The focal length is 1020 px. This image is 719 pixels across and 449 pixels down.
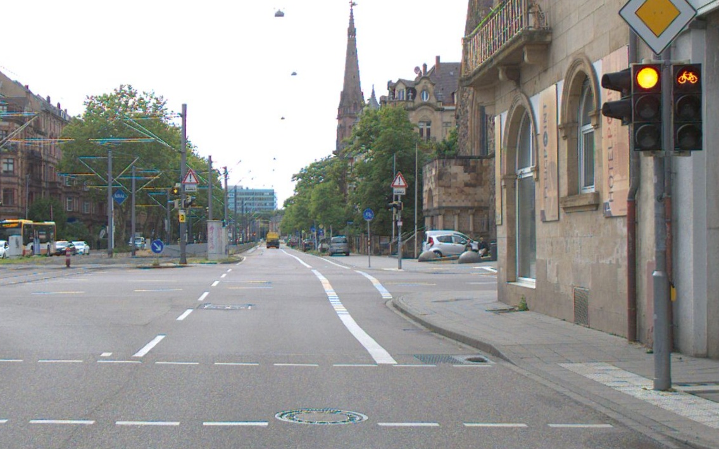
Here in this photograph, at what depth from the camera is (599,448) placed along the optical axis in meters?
7.39

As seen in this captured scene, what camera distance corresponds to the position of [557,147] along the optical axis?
57.7 feet

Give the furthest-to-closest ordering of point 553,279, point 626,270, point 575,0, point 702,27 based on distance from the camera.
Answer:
point 553,279 → point 575,0 → point 626,270 → point 702,27

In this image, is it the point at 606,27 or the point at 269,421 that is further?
the point at 606,27

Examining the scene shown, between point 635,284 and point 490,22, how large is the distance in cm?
828

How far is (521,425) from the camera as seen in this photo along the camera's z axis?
819cm

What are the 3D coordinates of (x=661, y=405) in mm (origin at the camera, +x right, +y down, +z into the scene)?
(2688, 1546, 9323)

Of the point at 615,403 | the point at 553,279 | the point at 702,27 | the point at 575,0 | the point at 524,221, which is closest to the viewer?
the point at 615,403

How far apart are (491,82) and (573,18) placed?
19.1ft

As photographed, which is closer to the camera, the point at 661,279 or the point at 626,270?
the point at 661,279

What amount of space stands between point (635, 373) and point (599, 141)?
4942 millimetres

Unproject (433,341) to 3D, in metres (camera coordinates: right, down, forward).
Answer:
(1.10, 1.66, 15.26)

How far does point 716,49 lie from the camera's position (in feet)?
41.1

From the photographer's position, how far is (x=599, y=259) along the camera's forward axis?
15.6 meters

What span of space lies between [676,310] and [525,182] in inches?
335

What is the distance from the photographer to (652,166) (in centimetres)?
1339

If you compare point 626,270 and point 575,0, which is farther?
point 575,0

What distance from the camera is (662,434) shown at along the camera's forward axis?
26.2 ft

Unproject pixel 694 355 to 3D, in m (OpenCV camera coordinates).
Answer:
(4.02, 1.50, 12.56)

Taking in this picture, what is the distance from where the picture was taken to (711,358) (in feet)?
40.3

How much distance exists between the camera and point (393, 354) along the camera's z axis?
1331cm

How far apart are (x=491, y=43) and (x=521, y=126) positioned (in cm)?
174

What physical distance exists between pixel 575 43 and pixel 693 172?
4532 mm
